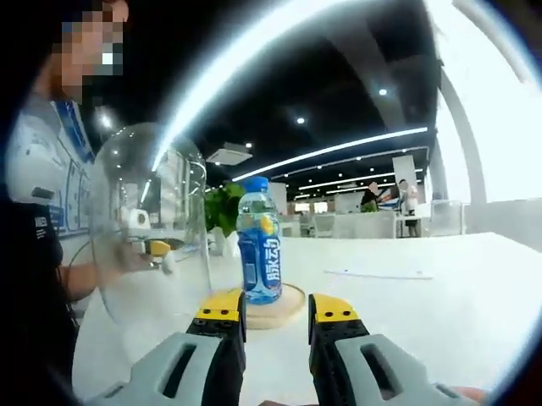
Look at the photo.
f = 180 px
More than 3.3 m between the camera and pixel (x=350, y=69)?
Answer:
no
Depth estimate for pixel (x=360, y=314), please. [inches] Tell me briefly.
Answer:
Looking through the camera, pixel (x=360, y=314) is about 8.5 in away.
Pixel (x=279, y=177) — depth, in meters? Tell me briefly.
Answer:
Looking through the camera, pixel (x=279, y=177) is about 5.519 m away.
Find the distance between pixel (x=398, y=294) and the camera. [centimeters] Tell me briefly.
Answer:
From the viewpoint of this photo, pixel (x=398, y=294) is 24.4 cm away.
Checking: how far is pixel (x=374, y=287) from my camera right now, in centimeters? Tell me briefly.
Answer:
Seen from the camera, pixel (x=374, y=287) lies at a depth of 30.3 cm.
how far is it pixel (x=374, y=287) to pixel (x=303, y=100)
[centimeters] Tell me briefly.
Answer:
Measured in 3D, the distance from pixel (x=374, y=287) to pixel (x=303, y=100) is 302.5 cm.
